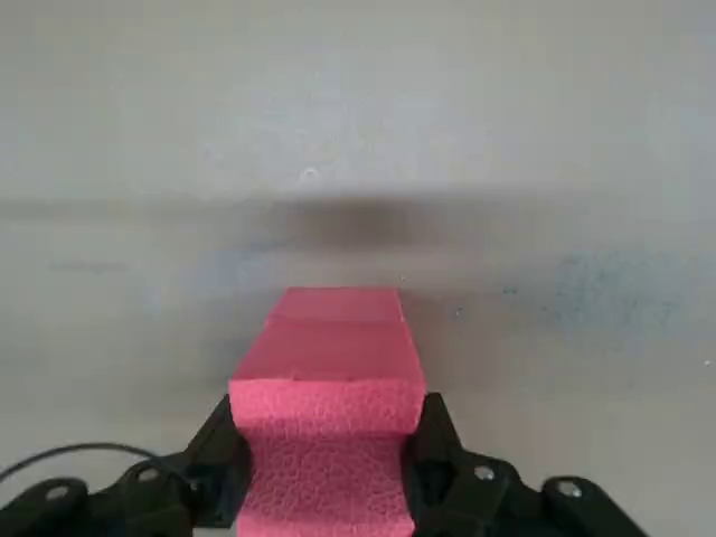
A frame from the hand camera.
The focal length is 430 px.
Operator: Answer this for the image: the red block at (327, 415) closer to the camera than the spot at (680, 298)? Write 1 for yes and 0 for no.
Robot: 1
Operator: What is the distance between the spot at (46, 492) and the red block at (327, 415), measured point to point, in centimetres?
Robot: I get 6.1 cm.
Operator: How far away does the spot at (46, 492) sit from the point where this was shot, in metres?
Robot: The spot at (46, 492) sits about 0.086 m away.
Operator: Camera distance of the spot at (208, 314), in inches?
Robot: The depth is 9.8 in.
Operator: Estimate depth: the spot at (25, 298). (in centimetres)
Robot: Depth: 24.7 cm.
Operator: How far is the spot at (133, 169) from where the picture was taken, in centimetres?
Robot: That's 23.2 cm.
